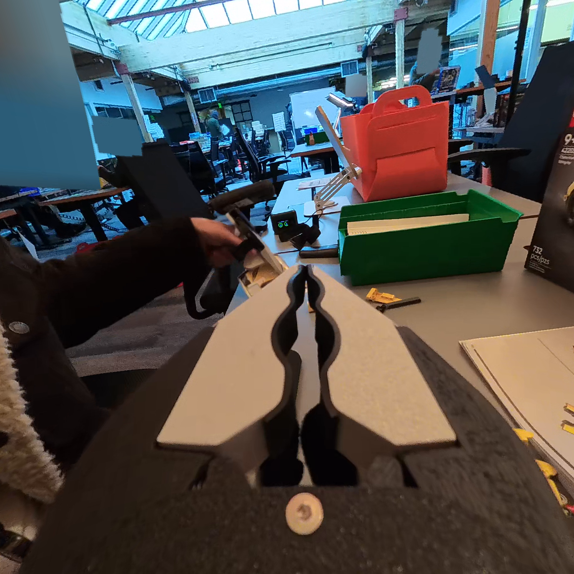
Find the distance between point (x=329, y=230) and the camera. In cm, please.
89.2 cm.
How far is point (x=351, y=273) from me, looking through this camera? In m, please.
The camera is 0.554 m from point (x=351, y=273).
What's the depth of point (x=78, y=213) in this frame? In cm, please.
453.5 cm or so.
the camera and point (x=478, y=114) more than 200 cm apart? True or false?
True
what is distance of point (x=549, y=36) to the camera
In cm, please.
466.1 cm from the camera.
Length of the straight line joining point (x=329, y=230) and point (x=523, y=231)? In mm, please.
I get 467 mm.
